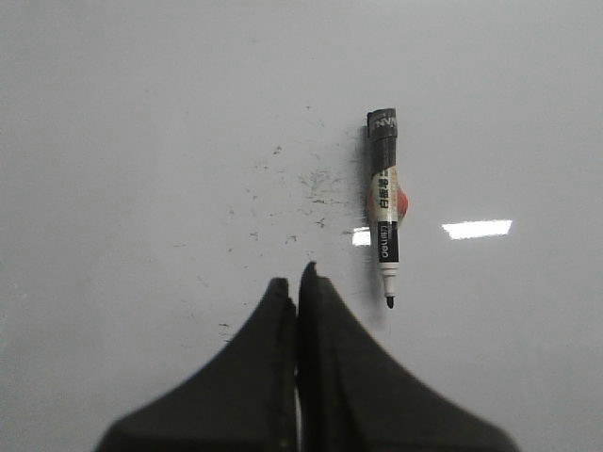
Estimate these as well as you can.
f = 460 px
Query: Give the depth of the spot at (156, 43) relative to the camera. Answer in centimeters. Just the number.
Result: 36.6
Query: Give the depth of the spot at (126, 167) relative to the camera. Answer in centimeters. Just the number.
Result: 35.3
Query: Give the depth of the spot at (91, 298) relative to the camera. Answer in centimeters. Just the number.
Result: 34.0
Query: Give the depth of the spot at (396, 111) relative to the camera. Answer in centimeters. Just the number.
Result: 35.2
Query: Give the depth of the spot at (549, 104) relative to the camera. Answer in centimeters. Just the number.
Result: 34.7
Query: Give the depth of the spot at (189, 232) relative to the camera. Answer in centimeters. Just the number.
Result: 34.4
